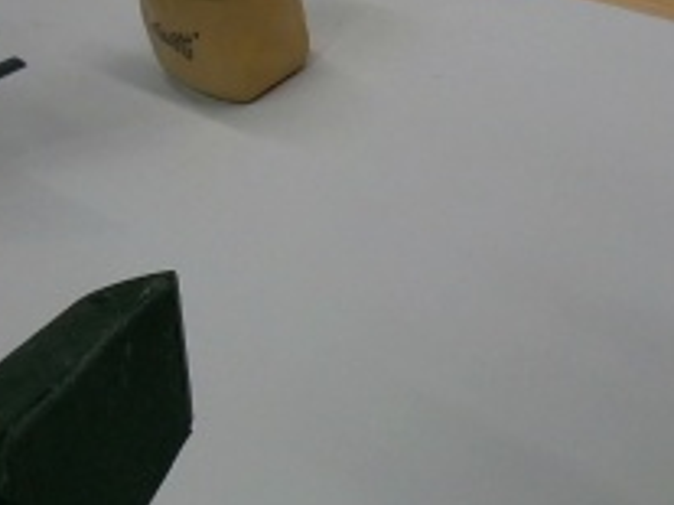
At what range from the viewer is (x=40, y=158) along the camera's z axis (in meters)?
0.36

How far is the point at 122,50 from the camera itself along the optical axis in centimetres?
42.3

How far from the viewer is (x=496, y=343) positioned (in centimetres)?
24.5

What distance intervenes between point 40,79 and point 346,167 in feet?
0.63

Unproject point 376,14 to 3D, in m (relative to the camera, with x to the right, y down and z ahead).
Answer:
(0.024, -0.141, 0.420)

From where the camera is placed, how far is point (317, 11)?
1.415ft

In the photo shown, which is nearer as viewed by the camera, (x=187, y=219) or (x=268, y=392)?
(x=268, y=392)

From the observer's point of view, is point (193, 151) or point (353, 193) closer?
point (353, 193)

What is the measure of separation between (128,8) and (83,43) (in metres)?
0.04

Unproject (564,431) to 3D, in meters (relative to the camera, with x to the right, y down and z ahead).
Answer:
(0.072, 0.057, 0.217)

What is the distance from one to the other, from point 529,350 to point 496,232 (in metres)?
0.06

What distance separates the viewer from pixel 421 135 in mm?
335

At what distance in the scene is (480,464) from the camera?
21.4cm

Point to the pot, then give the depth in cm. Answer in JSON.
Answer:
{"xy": [223, 1], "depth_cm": 33.1}

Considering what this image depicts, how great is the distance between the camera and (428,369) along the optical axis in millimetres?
241

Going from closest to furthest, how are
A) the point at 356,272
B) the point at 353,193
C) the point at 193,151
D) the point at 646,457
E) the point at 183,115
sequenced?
the point at 646,457 → the point at 356,272 → the point at 353,193 → the point at 193,151 → the point at 183,115

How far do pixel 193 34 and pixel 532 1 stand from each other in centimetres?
20.1

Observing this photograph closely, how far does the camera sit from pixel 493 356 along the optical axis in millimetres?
241
